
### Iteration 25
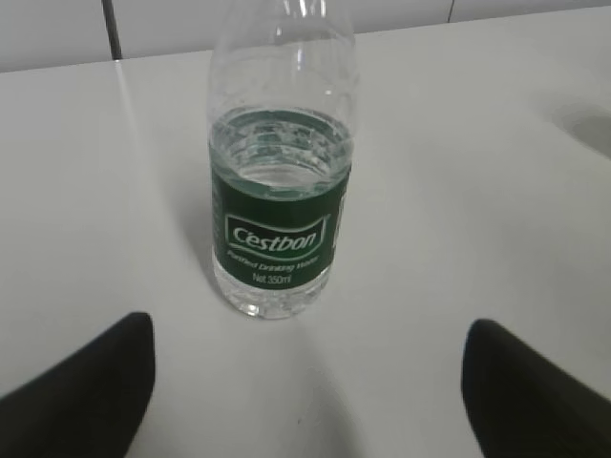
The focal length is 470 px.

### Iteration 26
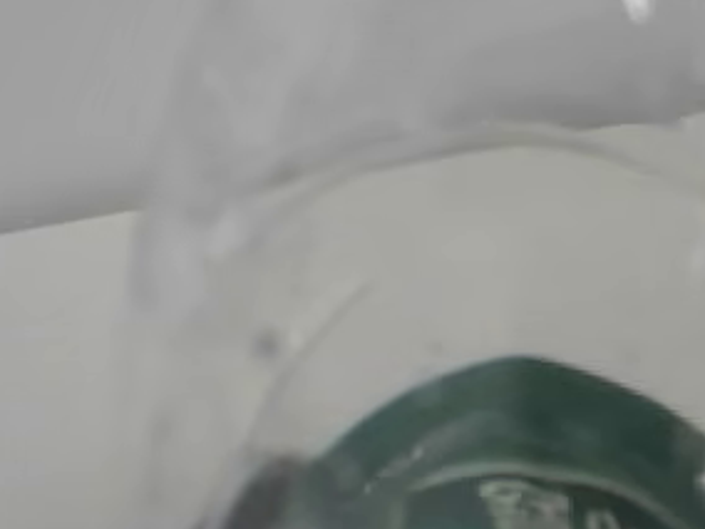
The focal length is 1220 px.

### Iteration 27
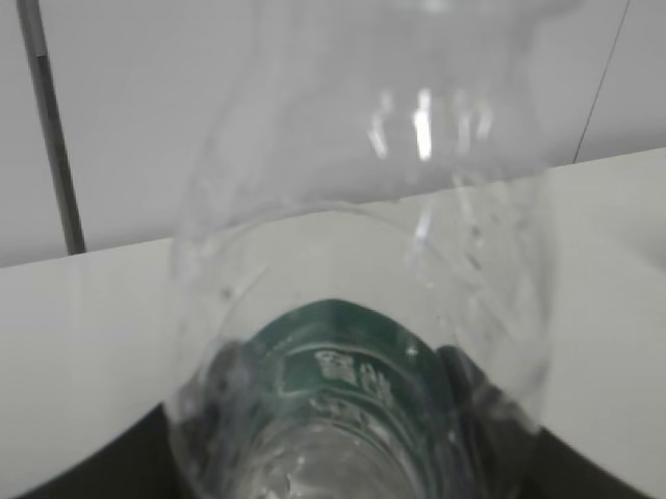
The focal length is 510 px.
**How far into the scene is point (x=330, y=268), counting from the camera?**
273 mm

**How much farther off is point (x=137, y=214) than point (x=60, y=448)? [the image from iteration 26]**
60 mm

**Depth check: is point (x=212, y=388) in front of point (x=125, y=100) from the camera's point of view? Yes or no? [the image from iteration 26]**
Yes

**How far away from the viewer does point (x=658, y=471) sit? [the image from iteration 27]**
179 mm

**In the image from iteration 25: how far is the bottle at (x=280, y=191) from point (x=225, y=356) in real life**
86 mm

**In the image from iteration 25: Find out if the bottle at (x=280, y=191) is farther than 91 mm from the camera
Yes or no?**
Yes

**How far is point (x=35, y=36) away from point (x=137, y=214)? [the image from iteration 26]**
44 mm

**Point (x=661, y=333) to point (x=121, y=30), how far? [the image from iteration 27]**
285 mm

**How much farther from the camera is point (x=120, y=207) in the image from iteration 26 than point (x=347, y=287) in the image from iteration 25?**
56 mm

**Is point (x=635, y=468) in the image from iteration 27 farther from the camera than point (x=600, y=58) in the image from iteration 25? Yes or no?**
No

